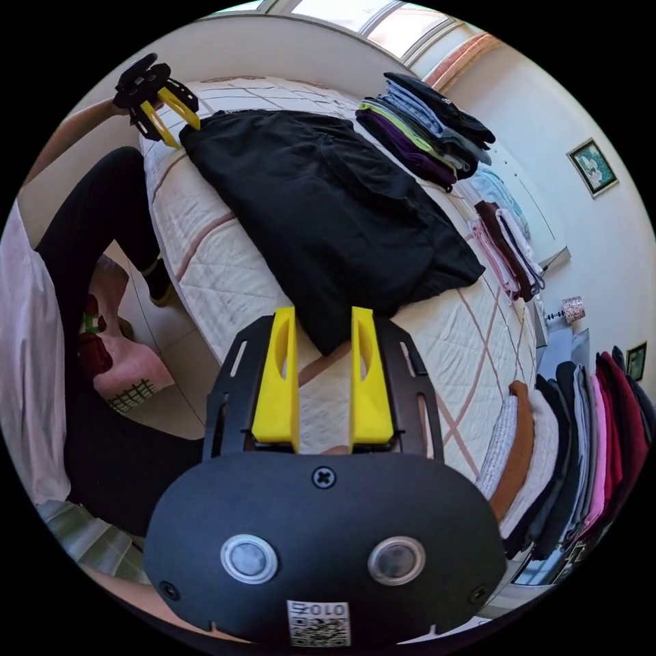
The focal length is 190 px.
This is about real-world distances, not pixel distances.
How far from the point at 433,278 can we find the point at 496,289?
358mm

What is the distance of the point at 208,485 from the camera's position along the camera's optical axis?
4.0 centimetres

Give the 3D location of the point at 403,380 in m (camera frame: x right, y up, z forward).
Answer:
(0.033, -0.020, 0.077)

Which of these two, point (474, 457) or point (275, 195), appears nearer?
point (275, 195)

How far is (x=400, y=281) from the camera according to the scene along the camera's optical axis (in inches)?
7.23

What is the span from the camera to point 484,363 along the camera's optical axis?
0.268m

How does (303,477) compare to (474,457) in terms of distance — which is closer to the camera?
(303,477)

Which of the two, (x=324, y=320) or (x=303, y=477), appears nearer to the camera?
(x=303, y=477)

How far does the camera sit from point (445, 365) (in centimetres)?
21.6

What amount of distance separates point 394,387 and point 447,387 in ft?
0.624

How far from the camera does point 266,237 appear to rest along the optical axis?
0.492ft

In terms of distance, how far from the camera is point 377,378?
7.9 centimetres

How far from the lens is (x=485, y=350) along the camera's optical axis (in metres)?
0.278

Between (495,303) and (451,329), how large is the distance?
0.272m

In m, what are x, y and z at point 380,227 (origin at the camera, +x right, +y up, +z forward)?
(0.065, 0.129, 0.206)

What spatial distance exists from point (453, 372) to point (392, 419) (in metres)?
0.212

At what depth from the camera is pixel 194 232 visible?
15.7 centimetres

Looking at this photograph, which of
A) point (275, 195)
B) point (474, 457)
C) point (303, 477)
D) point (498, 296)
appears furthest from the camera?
point (498, 296)

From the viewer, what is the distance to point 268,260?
159 mm

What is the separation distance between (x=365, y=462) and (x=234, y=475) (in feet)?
0.129

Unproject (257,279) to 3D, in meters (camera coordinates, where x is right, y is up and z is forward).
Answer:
(-0.063, 0.049, 0.161)

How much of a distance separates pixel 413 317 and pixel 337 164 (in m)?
0.224

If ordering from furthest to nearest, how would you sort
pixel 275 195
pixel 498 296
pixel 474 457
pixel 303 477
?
pixel 498 296
pixel 474 457
pixel 275 195
pixel 303 477
